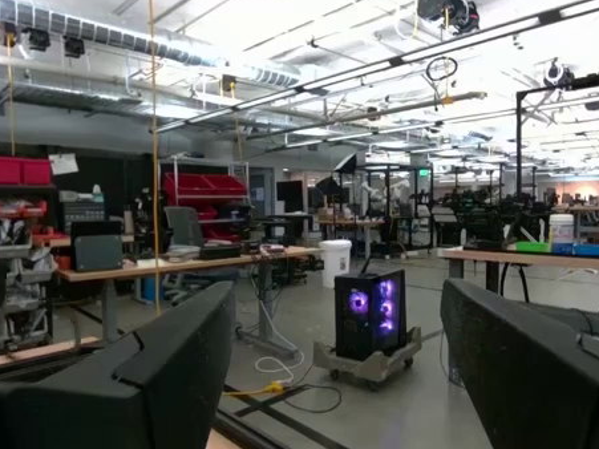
**From this vantage point, how far off is the spot at pixel (35, 165)? Use a full sentence.**
In this image, the depth of the spot at pixel (35, 165) is roughly 2.00 m.

**From this vantage point, how far off is the spot at pixel (250, 257)? Use a full sentence.**
In this image, the depth of the spot at pixel (250, 257) is roughly 2.58 m.

**From this vantage point, how far off is the spot at pixel (310, 322)? Use a full sentence.**
In this image, the depth of the spot at pixel (310, 322) is roughly 3.27 m.

**From this vantage point, how far off is the spot at pixel (1, 49)? Use a full sentence.**
In this image, the depth of the spot at pixel (1, 49) is roughly 3.31 m.

**From this vantage point, how far off is the spot at pixel (377, 29)? Use a full sentence.**
In this image, the depth of the spot at pixel (377, 29) is roughly 3.57 m.

**From this vantage point, how far off is the spot at pixel (37, 7)? Use a full sentence.**
In this image, the depth of the spot at pixel (37, 7) is roughly 2.74 m.

**Give the depth of the spot at pixel (132, 140) relative to the camera. Use a full sentence.**
The estimated depth of the spot at pixel (132, 140) from the camera is 4.43 m.

**Roughly how far is the spot at pixel (1, 49) from the spot at pixel (35, 165) in the actual scene? Use a full sentence.**
The distance of the spot at pixel (1, 49) from the spot at pixel (35, 165) is about 2.02 m.

